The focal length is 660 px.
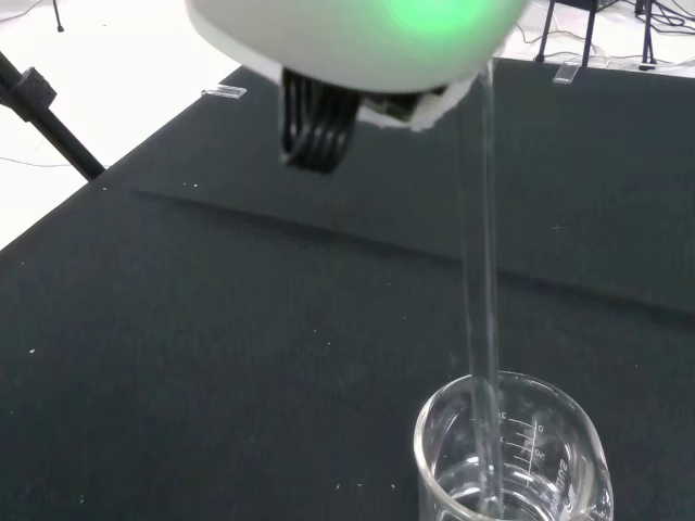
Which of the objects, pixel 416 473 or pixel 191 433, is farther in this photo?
pixel 191 433

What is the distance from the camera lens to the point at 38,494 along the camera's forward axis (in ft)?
1.171

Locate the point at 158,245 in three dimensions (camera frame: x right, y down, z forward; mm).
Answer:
(-149, -12, 513)

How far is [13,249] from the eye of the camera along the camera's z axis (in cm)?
52.3

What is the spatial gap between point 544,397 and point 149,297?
0.299 meters

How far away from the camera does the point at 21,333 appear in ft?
1.480

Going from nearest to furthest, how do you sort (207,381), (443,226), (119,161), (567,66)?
1. (207,381)
2. (443,226)
3. (119,161)
4. (567,66)

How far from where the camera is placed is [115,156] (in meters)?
2.073

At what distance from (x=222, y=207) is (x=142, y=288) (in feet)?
0.338

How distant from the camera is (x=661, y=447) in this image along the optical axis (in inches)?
13.79

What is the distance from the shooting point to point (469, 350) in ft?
1.331

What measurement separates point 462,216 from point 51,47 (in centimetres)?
276.3

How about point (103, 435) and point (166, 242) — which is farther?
point (166, 242)

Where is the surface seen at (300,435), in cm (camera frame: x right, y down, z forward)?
(-2.8, 9.8, 37.2)

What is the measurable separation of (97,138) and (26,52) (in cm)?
90.0

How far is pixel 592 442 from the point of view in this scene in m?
0.243

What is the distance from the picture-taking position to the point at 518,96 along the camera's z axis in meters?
0.652
